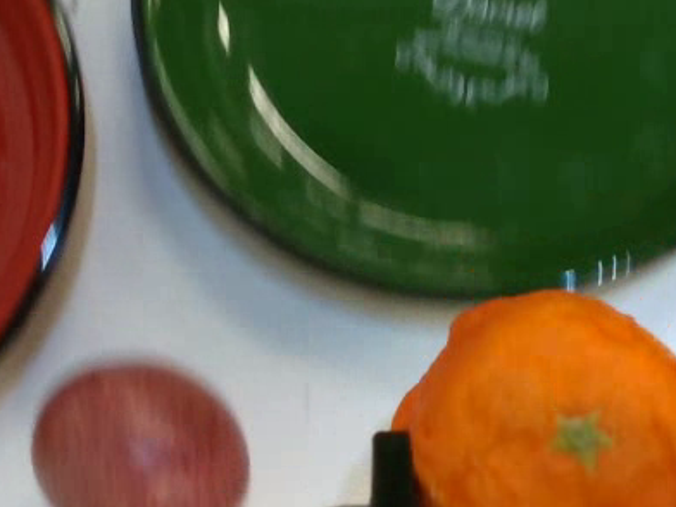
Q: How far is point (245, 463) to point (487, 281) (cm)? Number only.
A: 9.5
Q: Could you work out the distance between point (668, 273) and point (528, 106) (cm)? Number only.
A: 7.3
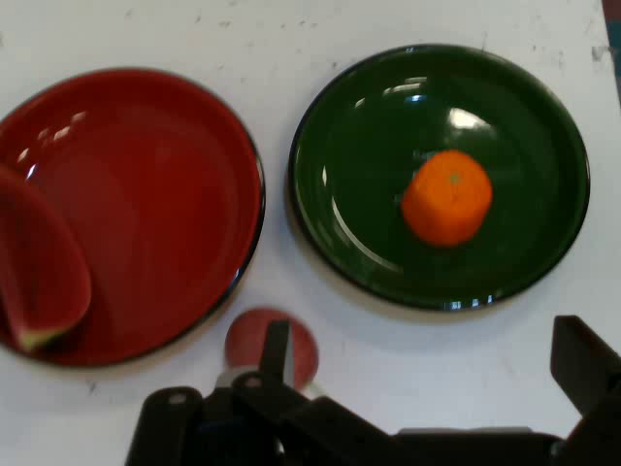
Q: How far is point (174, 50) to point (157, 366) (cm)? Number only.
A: 28.6
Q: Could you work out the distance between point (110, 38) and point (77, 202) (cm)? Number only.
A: 17.3
